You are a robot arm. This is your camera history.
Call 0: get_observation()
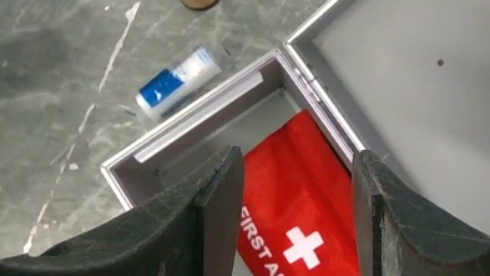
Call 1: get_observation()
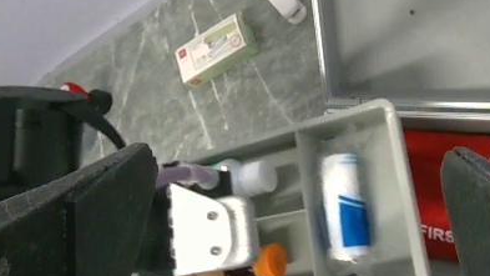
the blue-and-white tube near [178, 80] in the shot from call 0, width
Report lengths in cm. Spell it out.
three centimetres
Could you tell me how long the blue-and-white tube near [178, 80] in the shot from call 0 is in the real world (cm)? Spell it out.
eight centimetres
